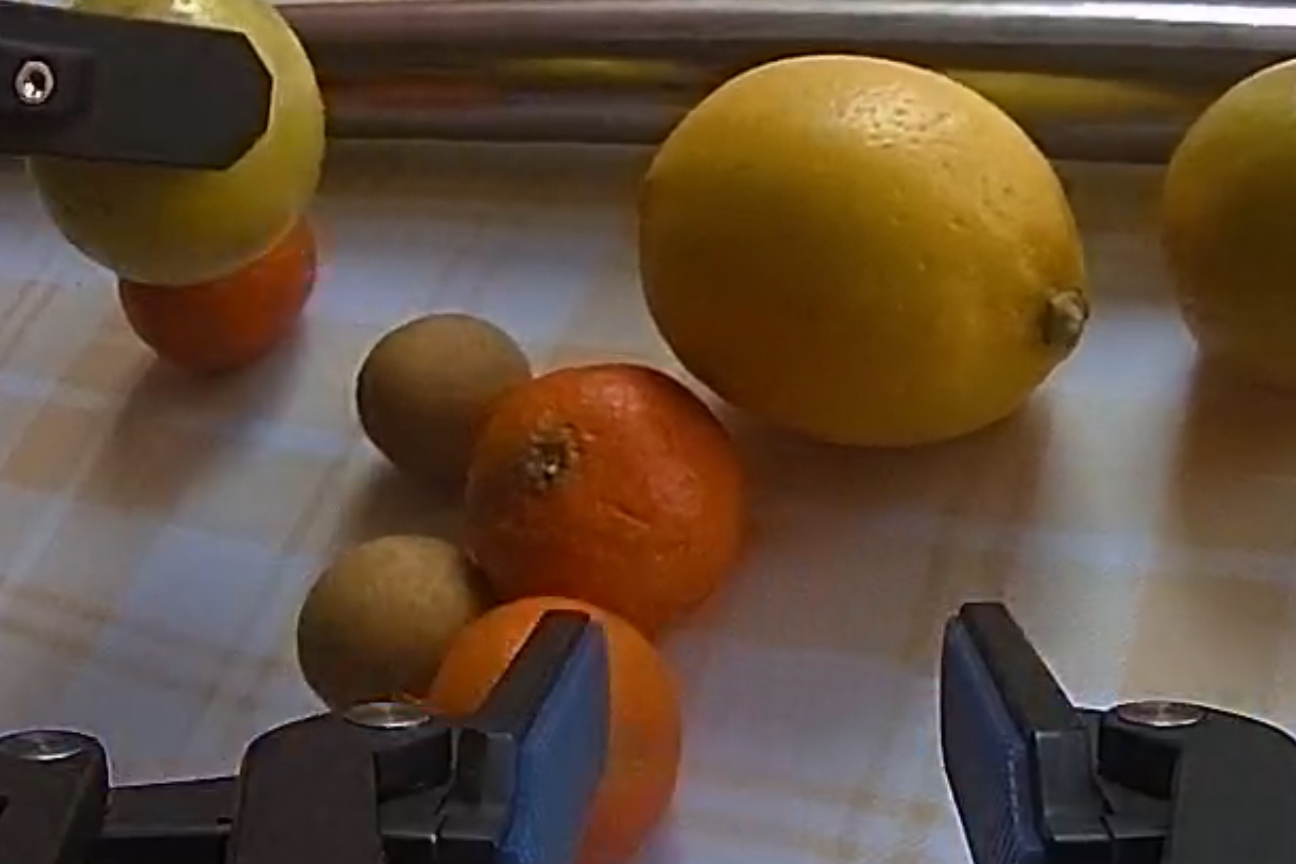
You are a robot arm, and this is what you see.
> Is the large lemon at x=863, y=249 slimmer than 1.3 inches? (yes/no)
no
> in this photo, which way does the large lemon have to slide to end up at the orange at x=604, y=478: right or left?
left
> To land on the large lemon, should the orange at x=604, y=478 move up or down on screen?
up
